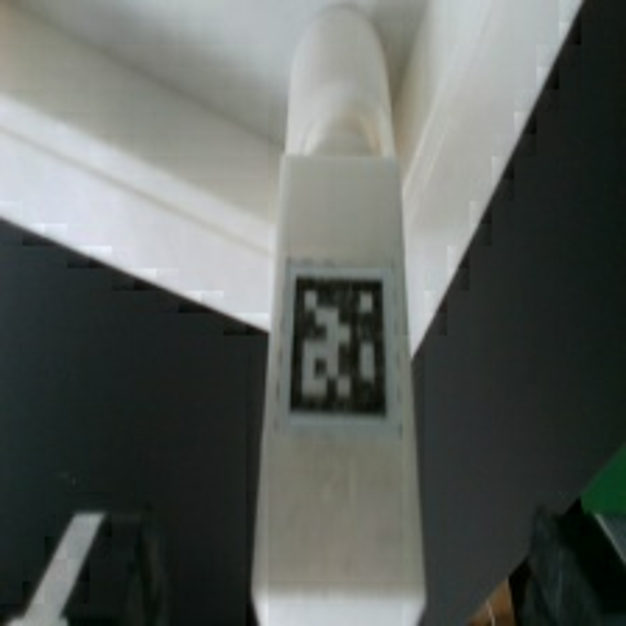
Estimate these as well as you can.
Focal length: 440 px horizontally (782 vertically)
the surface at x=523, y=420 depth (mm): 229
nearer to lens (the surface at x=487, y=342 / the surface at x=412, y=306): surface at x=412, y=306
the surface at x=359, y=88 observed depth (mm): 122
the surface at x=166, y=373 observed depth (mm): 217
